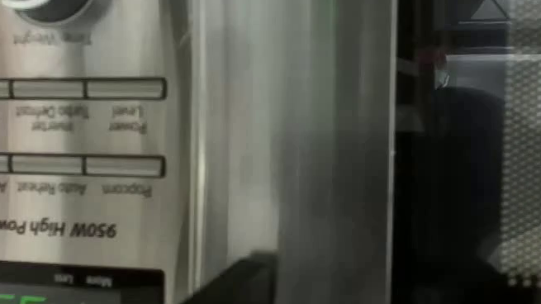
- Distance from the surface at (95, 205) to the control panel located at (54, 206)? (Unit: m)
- It comes to 0.012 meters.
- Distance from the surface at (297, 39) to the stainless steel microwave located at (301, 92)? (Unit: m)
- It comes to 0.013 meters.
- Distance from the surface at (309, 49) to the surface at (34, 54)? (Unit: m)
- It comes to 0.076 meters.
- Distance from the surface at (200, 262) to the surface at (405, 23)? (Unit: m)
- It comes to 0.080 meters.
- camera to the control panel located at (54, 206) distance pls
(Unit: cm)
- Estimated at 16.5 centimeters.
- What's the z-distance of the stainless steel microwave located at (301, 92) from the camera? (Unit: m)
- Approximately 0.151 meters.
